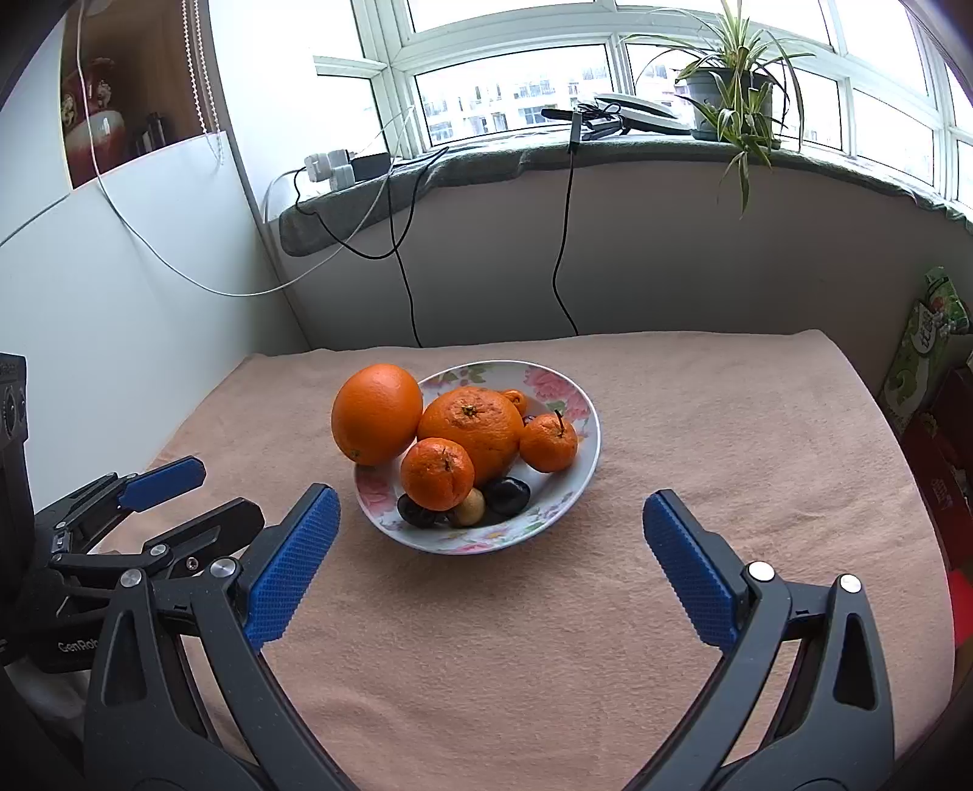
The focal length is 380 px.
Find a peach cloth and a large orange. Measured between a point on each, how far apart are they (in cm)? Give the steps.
Peach cloth: at (548, 639), depth ≈ 16.7 cm
Large orange: at (376, 412), depth ≈ 23.5 cm
Offset across the image ≈ 16.0 cm
Depth offset = 23.5 - 16.7 = 6.8 cm
Distance = √(offset across the image² + depth offset²) = √(16.0² + 6.8²) = 17.4 cm
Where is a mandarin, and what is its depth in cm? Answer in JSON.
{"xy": [436, 473], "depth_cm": 19.5}
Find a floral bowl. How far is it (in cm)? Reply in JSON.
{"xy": [572, 481], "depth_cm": 22.3}
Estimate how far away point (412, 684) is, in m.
0.15
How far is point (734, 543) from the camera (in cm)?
18.0
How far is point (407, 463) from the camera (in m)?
0.20
